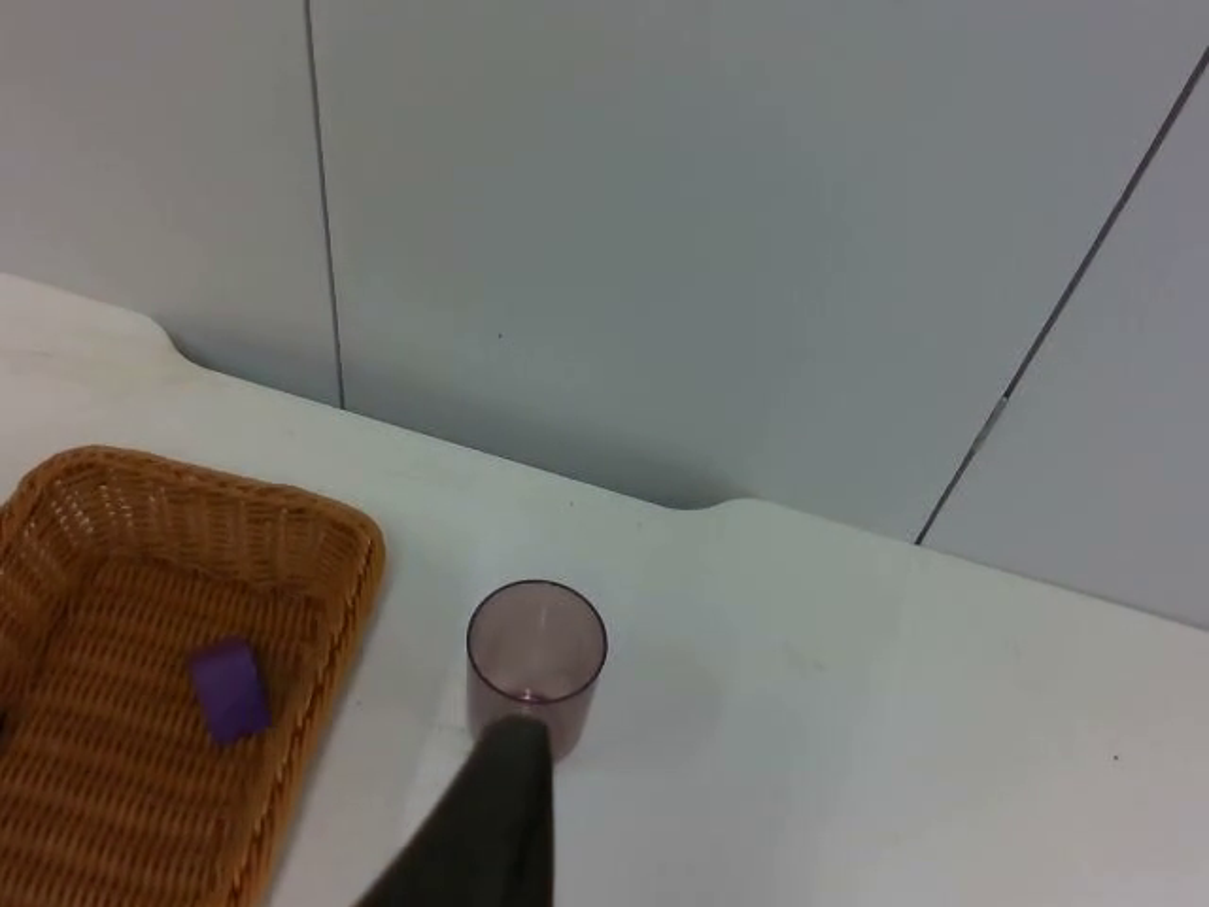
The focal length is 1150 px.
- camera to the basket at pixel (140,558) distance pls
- approx. 673 mm
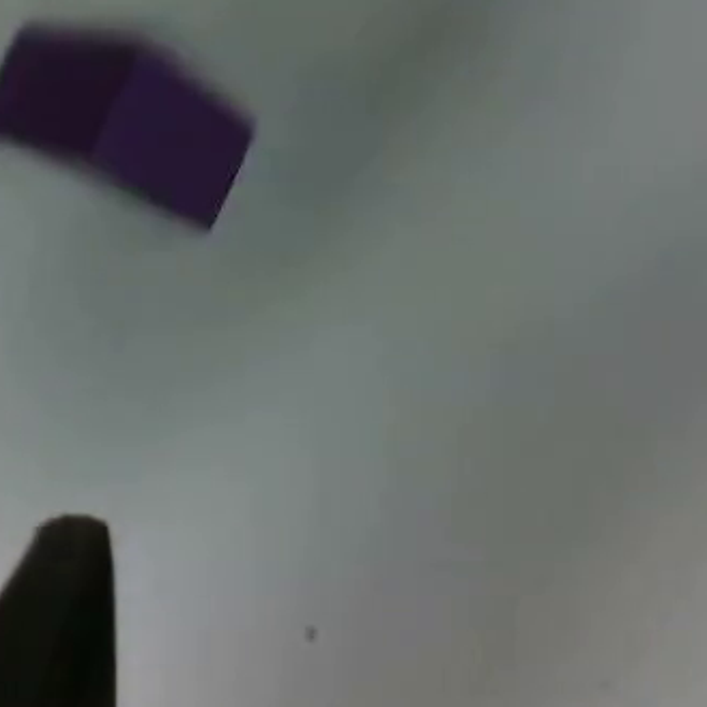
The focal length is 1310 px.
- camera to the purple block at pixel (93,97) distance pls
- approx. 279 mm
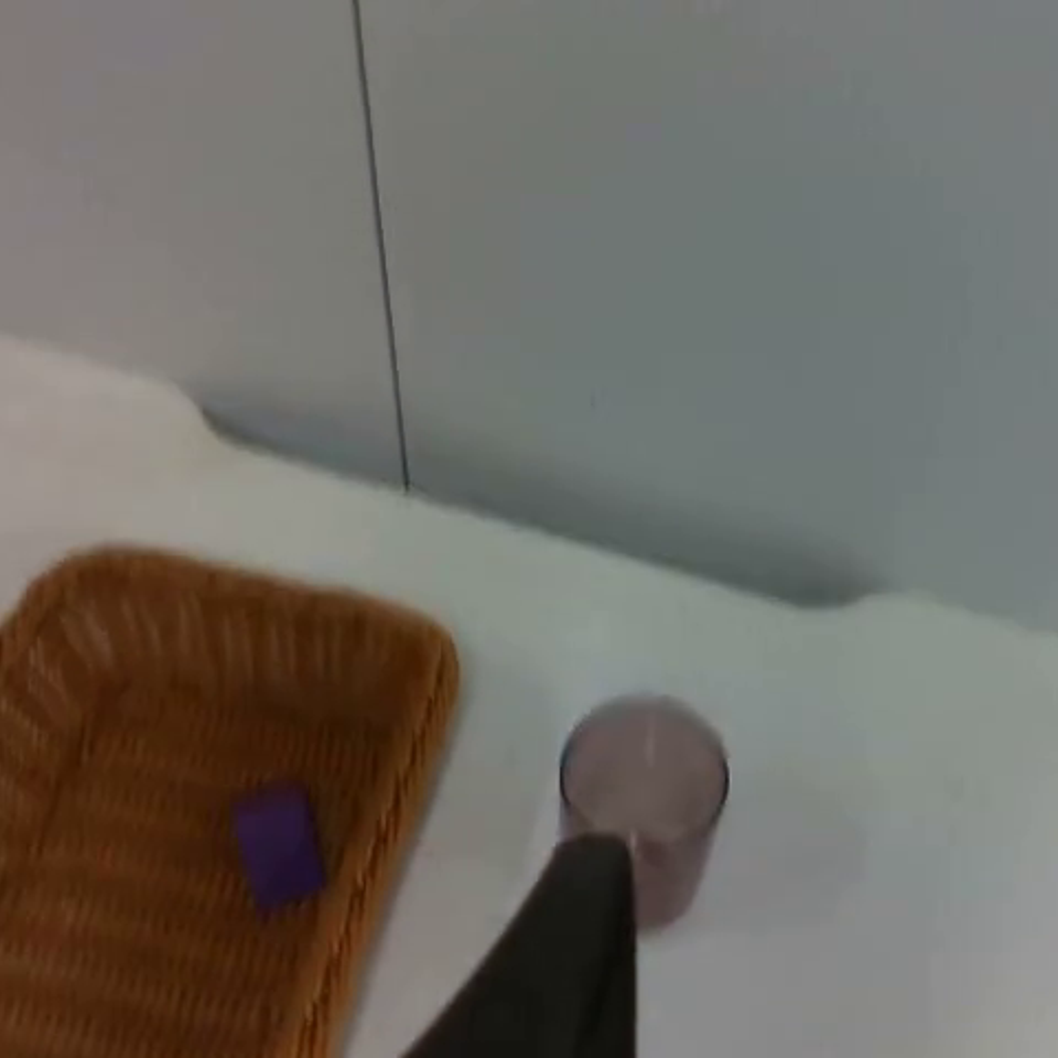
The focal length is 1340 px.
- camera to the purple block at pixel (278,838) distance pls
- approx. 579 mm
